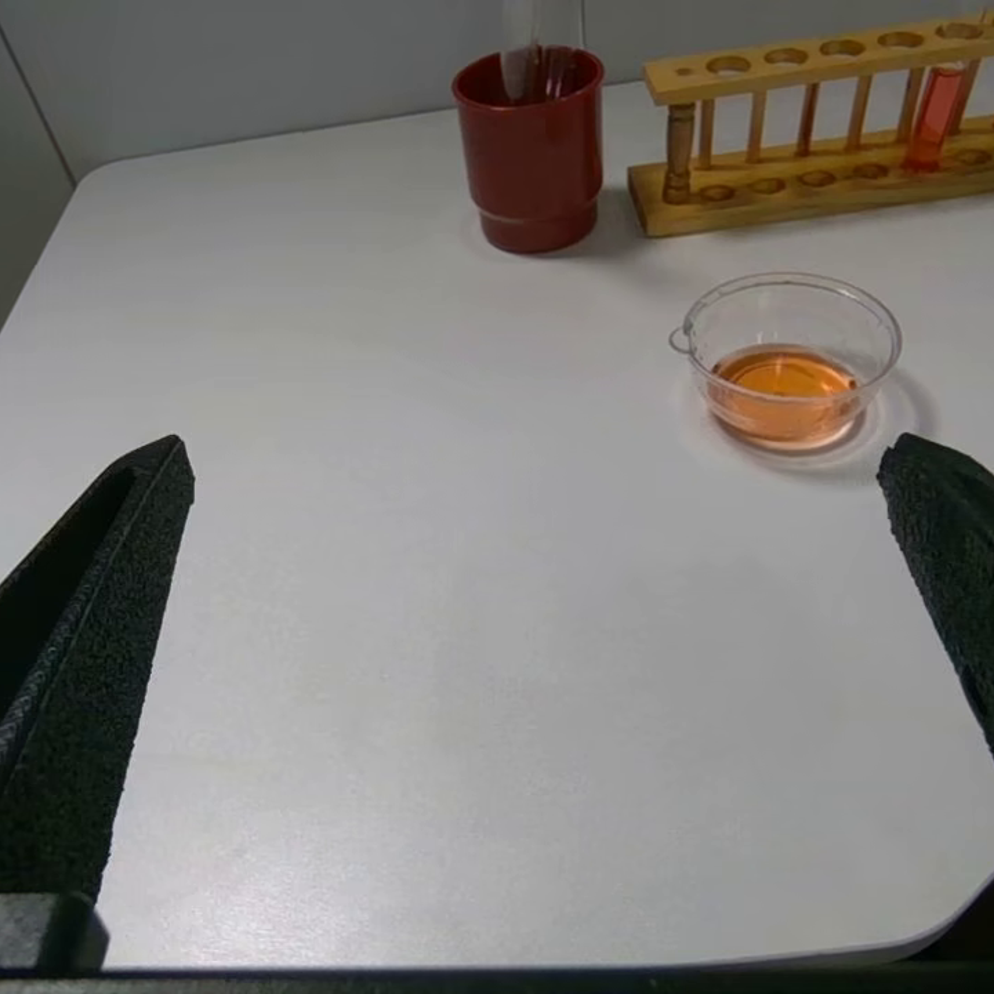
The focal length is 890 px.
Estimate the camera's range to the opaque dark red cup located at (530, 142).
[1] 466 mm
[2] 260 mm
1
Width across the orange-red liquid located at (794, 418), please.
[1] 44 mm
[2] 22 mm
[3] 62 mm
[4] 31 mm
3
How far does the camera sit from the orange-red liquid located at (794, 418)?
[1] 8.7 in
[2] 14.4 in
2
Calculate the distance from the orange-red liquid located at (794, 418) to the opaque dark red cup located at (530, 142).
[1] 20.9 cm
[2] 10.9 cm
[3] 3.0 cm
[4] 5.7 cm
1
